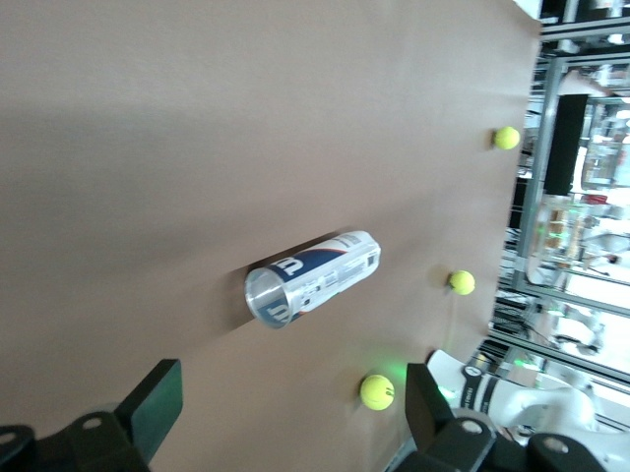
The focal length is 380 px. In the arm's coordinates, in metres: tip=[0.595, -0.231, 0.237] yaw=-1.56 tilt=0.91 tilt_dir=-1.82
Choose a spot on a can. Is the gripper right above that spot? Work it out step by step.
Can: at (283, 290)
Where the gripper would land: (73, 265)
Error right in the image ≈ 0.181 m
Error up in the image ≈ -0.071 m
Image right, in the arm's axes = (cos(yaw), sin(yaw)) = (cos(-1.56), sin(-1.56)) = (0.011, -1.000)
Image up, in the arm's axes = (-sin(yaw), cos(yaw)) = (1.000, 0.011)
Move = error right × image right + error up × image up = 0.181 × (0.011, -1.000) + (-0.071) × (1.000, 0.011) = (-0.069, -0.182) m
Goal = tip + move = (0.595, -0.231) + (-0.069, -0.182) = (0.526, -0.413) m
Length of the move = √((-0.069)² + (-0.182)²) = 0.195 m
Lined up (within 0.02 m)? 0.195 ≥ 0.02, so no
